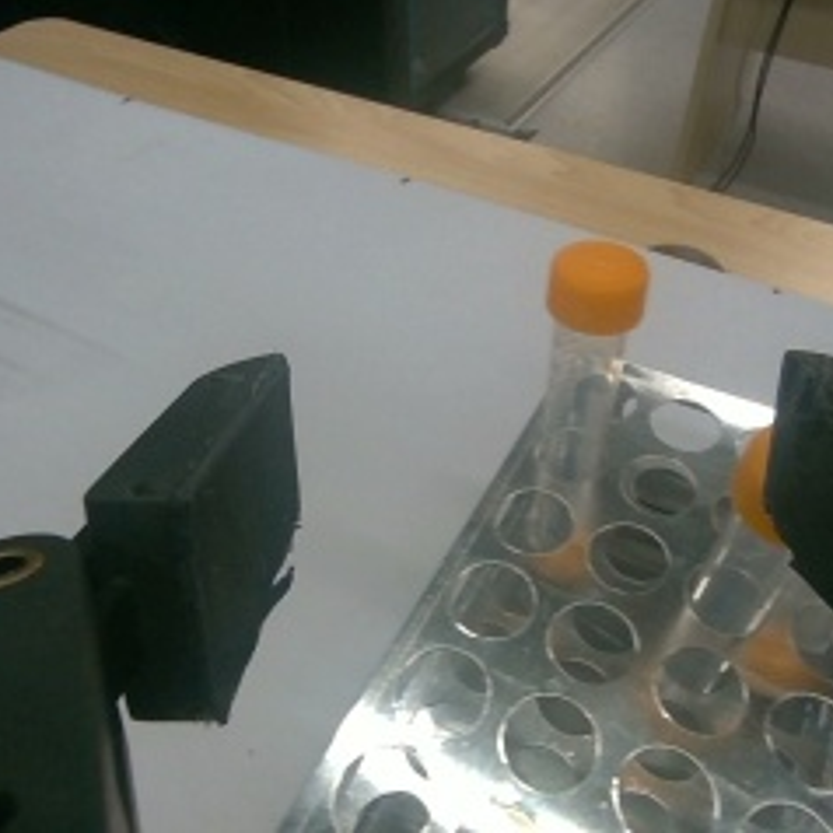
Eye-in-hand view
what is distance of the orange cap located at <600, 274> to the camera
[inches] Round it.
About 6 in
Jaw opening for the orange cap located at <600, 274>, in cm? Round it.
About 2 cm
